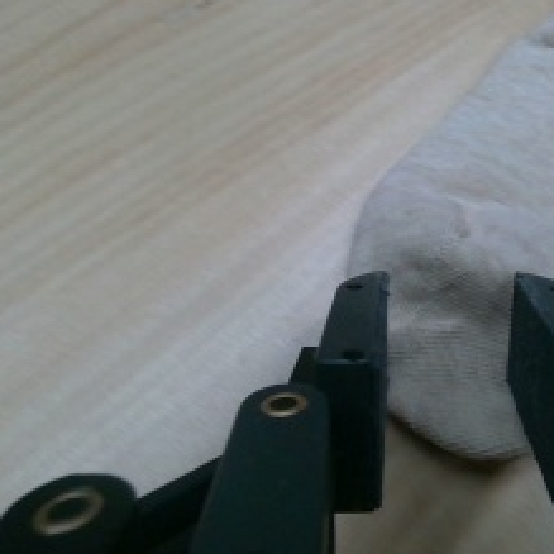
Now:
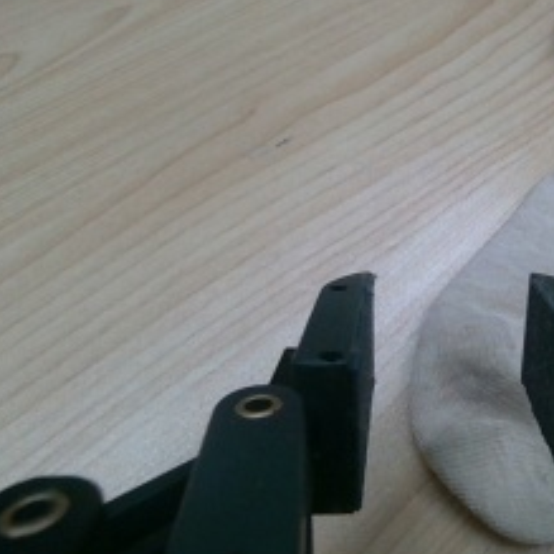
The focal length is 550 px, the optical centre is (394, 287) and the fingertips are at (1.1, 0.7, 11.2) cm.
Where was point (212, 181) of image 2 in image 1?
[118, 48]
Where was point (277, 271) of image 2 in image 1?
[187, 148]
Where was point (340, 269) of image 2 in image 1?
[263, 148]
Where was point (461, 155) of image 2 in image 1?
[416, 15]
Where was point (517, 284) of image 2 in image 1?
[477, 162]
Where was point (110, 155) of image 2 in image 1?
out of view
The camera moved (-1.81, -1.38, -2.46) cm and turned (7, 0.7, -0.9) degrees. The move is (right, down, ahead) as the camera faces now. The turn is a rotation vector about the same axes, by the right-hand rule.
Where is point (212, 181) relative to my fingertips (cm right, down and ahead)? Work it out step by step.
In image 1: (118, 48)
Lens distortion: small
With the camera's turn undone = (118, 48) rotated by (-7, -0.7, 0.9) degrees = (125, 119)
Parallax in x = 125 - 212 = -87 px
Pixels from centre = 125 - 394 = -269 px
Depth = (focal length * move right - pixels from centre * move ahead) / parallax = (550 * (-1.81) - (-269) * (-2.46)) / (-87) = (-995.5 - 661.74) / (-87) = -1657.24 / (-87) = 19.0 cm
Right of the camera = (x - centre x) * depth / focal length = (212 - 394) * 19.0 / 550 = -6.3 cm
Down from the camera = (y - centre y) * depth / focal length = (181 - 287) * 19.0 / 550 = -3.7 cm
Offset = (right, down, depth) - fingertips = (-6.3, -3.7, 19.0) - (1.1, 0.7, 11.2) = (-7.4, -4.4, 7.8) cm
Between the fingers? no
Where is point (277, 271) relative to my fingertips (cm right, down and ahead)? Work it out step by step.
In image 1: (187, 148)
Lens distortion: small
With the camera's turn undone = (187, 148) rotated by (-7, -0.7, 0.9) degrees = (186, 214)
Parallax in x = 186 - 277 = -91 px
Pixels from centre = 186 - 394 = -208 px
Depth = (focal length * move right - pixels from centre * move ahead) / parallax = (550 * (-1.81) - (-208) * (-2.46)) / (-91) = (-995.5 - 511.68) / (-91) = -1507.18 / (-91) = 16.6 cm
Right of the camera = (x - centre x) * depth / focal length = (277 - 394) * 16.6 / 550 = -3.5 cm
Down from the camera = (y - centre y) * depth / focal length = (271 - 287) * 16.6 / 550 = -0.5 cm
Offset = (right, down, depth) - fingertips = (-3.5, -0.5, 16.6) - (1.1, 0.7, 11.2) = (-4.6, -1.2, 5.4) cm
Between the fingers? no
